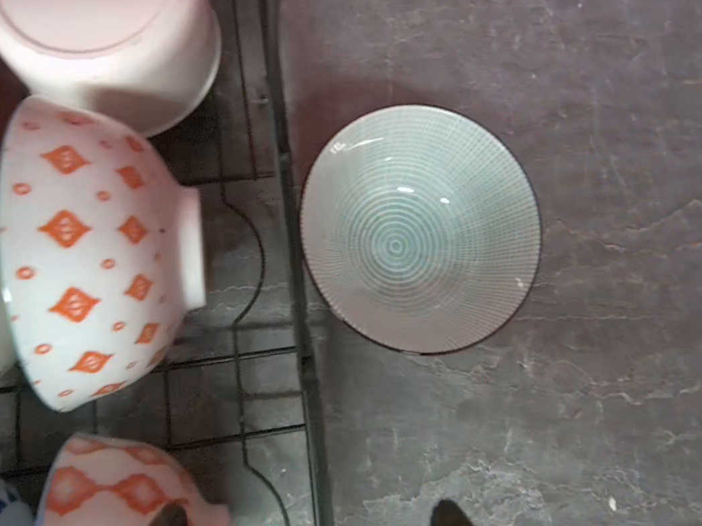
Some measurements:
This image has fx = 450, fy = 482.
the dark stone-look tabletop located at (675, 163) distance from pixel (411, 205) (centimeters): 18
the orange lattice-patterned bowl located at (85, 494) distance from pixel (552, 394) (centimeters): 24
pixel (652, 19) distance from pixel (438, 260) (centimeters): 23
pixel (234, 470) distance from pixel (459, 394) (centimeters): 13
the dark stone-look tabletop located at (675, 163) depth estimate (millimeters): 309
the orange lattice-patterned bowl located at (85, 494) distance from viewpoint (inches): 5
